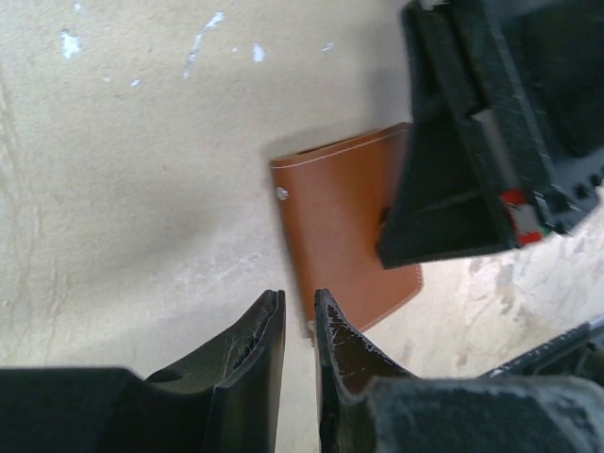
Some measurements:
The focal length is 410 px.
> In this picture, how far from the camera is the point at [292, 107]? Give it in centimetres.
19.0
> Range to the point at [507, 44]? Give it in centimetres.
12.6
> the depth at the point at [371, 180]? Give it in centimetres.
20.4
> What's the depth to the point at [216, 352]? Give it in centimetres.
8.6
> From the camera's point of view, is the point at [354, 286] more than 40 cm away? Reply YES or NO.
NO
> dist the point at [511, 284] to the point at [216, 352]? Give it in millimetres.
312
